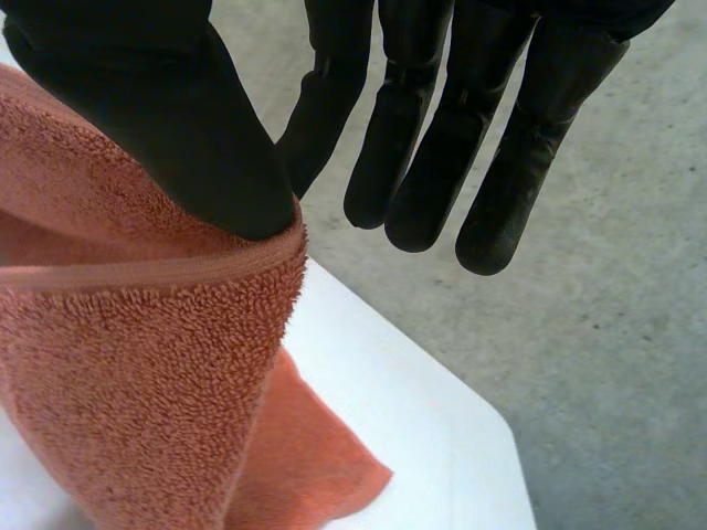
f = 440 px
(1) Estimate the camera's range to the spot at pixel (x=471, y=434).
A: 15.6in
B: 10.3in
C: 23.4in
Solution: C
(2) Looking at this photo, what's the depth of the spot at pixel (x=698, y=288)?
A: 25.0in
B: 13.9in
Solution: A
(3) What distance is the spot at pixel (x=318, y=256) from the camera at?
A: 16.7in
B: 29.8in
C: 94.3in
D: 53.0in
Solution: B
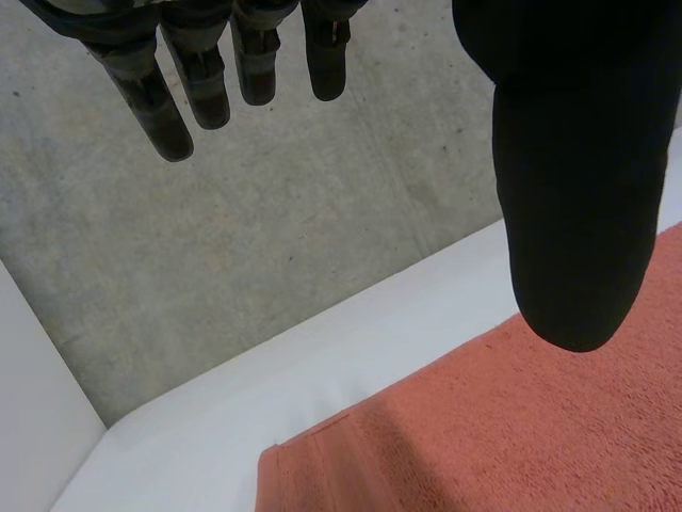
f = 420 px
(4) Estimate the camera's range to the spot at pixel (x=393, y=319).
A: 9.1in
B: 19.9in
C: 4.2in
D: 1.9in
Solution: B
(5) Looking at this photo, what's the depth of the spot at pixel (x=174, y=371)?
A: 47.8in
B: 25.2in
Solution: B
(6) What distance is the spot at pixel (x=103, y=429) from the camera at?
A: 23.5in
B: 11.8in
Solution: A
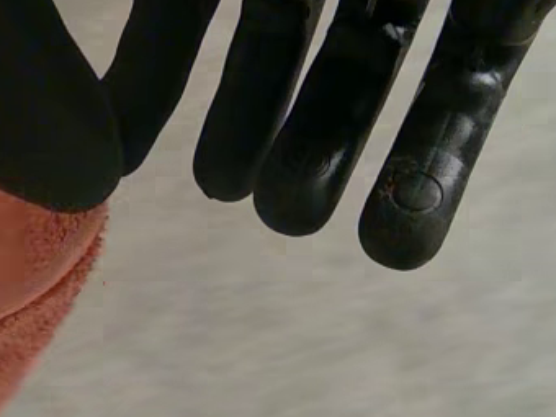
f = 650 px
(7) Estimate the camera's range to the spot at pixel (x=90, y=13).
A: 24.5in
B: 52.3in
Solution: A
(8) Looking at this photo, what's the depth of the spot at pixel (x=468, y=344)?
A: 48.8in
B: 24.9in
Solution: B
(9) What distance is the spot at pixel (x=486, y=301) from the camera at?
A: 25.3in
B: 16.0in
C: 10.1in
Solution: A
